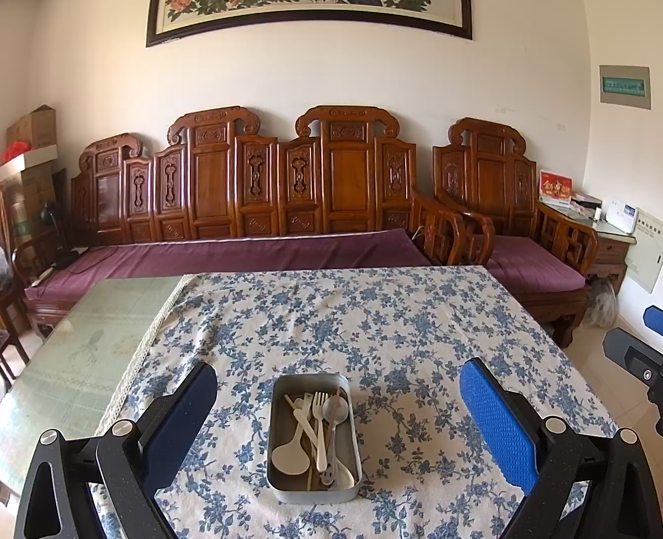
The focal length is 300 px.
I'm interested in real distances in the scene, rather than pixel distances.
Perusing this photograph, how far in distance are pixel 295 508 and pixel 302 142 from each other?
146.8 centimetres

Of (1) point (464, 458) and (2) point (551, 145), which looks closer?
(1) point (464, 458)

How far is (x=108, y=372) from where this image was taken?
501 mm

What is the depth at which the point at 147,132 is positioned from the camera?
53.61 inches

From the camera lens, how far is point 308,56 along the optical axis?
127.2cm

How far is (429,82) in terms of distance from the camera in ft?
4.400

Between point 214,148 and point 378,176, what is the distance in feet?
2.806

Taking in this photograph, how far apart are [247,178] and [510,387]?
55.70 inches

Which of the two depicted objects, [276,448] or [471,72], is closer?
[276,448]

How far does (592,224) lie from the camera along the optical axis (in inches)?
51.12

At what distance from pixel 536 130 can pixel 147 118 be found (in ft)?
7.575

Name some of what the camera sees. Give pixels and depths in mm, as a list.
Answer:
- floral tablecloth (389, 326): 676 mm
- metal tin (286, 480): 344 mm

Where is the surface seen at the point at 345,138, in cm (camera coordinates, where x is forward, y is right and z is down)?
(142.4, 6.6, -65.5)

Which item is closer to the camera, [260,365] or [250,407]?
[250,407]

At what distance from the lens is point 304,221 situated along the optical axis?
4.951 feet

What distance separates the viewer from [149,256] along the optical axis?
1.302 m

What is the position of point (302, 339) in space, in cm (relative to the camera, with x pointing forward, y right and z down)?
(63.8, -6.3, 15.0)

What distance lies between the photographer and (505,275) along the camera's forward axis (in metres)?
1.065
